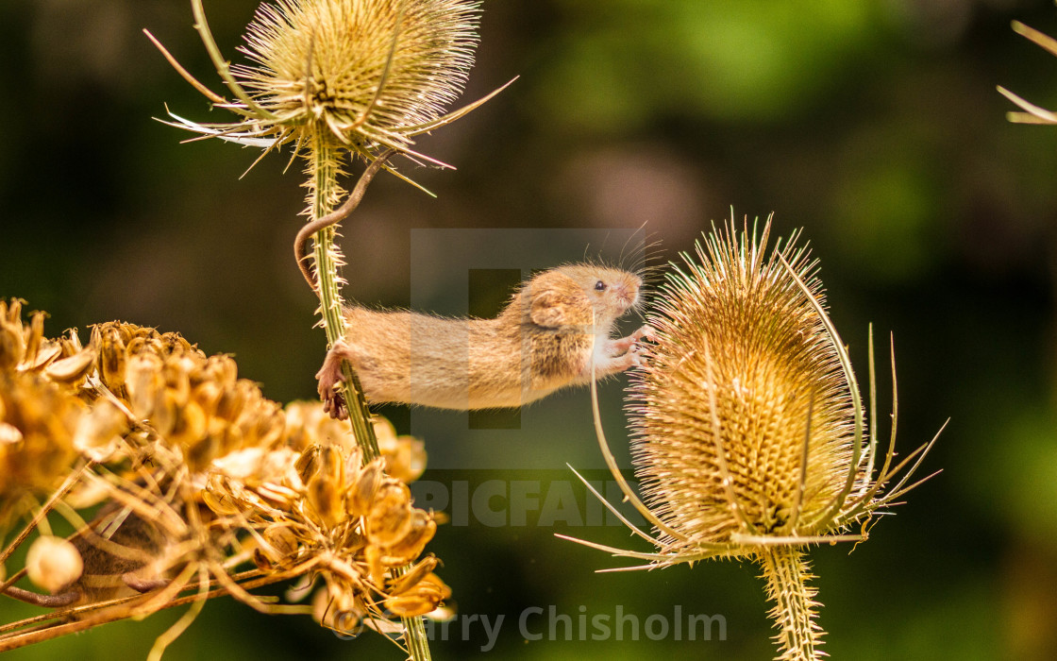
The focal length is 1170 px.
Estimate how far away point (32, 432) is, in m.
0.16
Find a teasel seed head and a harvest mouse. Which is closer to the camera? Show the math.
Teasel seed head: at (743, 398), depth ≈ 22.3 cm
Harvest mouse: at (481, 347), depth ≈ 26.4 cm
Depths: 22.3 < 26.4
Answer: teasel seed head
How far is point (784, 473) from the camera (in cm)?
22.3
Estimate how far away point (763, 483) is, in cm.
22.1
